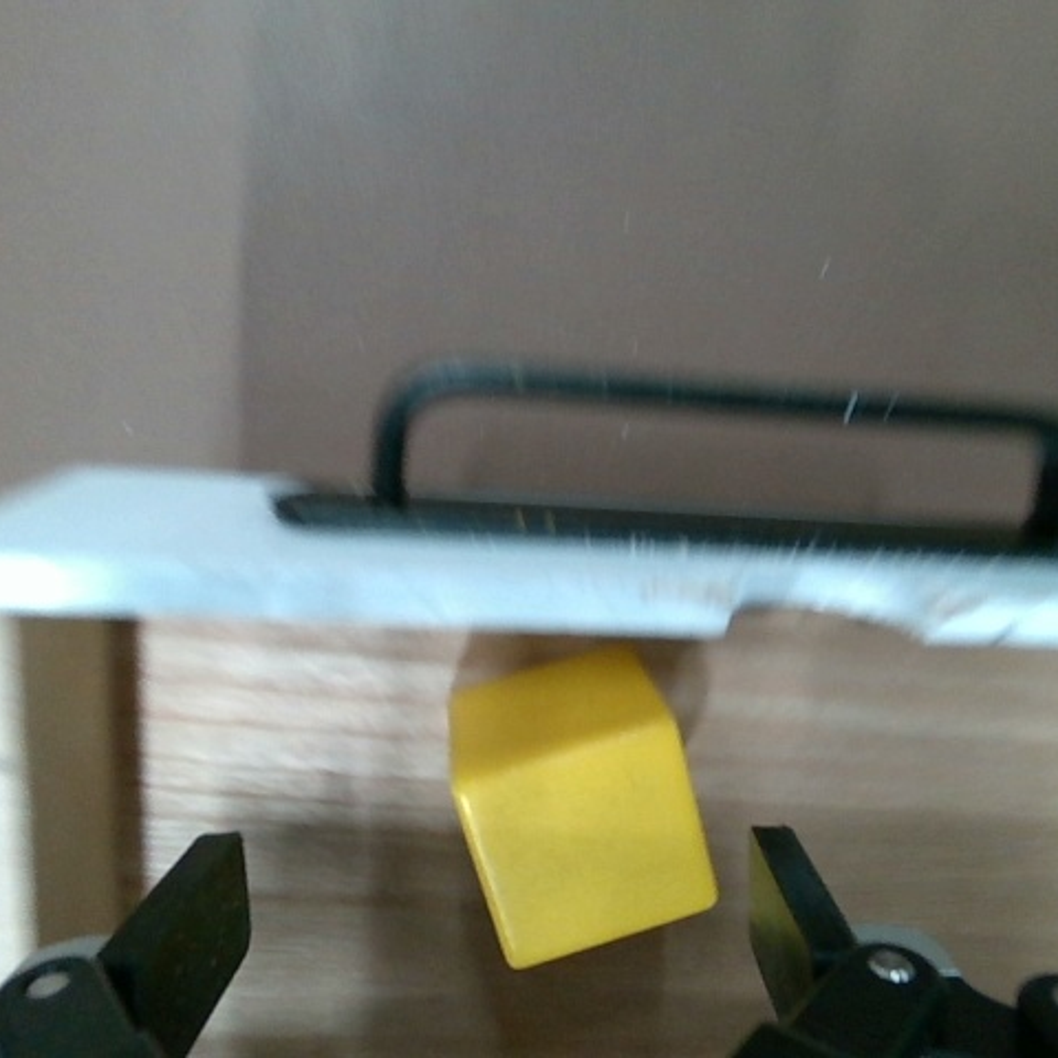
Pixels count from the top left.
Q1. How wide is the yellow block where the fingers would close on it?
A1. ~5 cm

